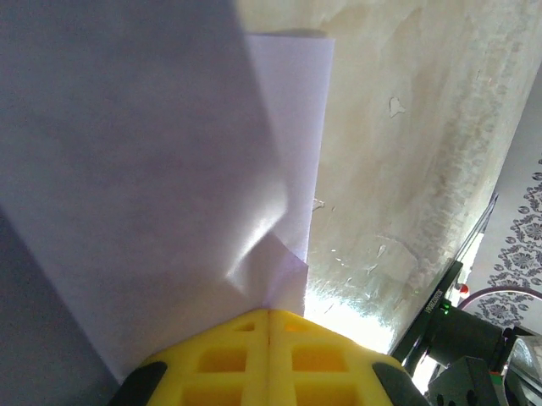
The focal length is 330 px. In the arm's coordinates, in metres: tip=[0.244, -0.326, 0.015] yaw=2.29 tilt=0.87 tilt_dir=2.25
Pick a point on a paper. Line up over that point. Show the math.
Paper: pixel (144, 173)
Spot straight below the gripper: (260, 322)
Offset right in the picture ≈ -0.028 m
Offset up in the picture ≈ 0.053 m
Picture right, in the arm's axes = (cos(yaw), sin(yaw)) = (cos(2.29), sin(2.29)) = (-0.659, 0.752)
Picture up, in the arm's axes = (-sin(yaw), cos(yaw)) = (-0.752, -0.659)
Move = offset right × picture right + offset up × picture up = -0.028 × (-0.659, 0.752) + 0.053 × (-0.752, -0.659) = (-0.021, -0.056) m
Target = tip + move = (0.244, -0.326) + (-0.021, -0.056) = (0.223, -0.382) m
Length of the move = √((-0.021)² + (-0.056)²) = 0.060 m
Lined up before moving (within 0.02 m)? 0.060 ≥ 0.02, so no
